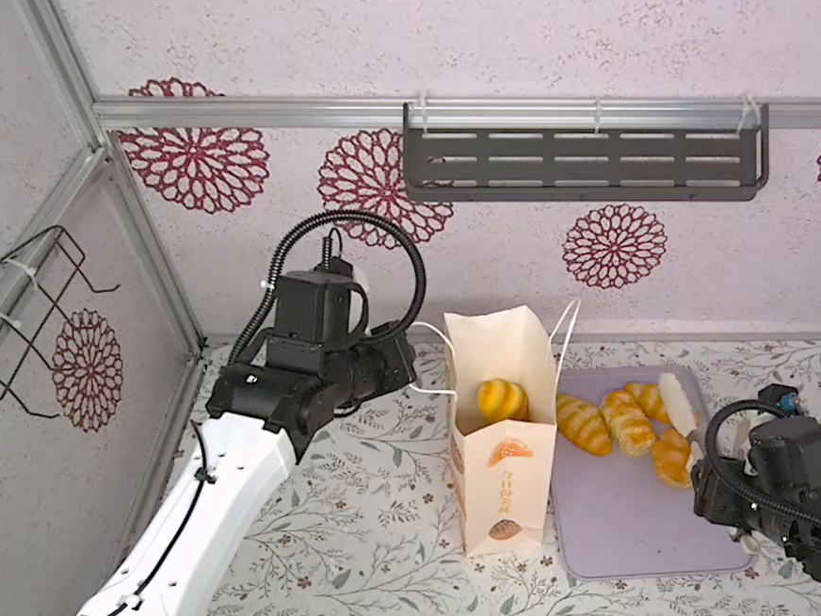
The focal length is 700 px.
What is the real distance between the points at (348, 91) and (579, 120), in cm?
31.3
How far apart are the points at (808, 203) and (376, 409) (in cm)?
75.3
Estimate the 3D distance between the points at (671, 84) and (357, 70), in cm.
41.7
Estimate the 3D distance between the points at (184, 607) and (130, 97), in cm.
78.7
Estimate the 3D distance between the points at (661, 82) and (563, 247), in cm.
29.6
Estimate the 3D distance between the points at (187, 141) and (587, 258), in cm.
63.0
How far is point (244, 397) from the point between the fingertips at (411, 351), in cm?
28.3
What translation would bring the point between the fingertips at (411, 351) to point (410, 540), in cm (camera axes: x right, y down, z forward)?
-2.3, 25.2, 18.3
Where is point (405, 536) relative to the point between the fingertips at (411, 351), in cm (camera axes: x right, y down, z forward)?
-3.2, 24.8, 19.0
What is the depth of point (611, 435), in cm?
107.3
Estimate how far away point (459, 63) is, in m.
0.91
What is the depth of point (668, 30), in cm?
88.2
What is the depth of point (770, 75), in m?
0.93
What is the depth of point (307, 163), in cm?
102.6
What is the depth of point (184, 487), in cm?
49.5
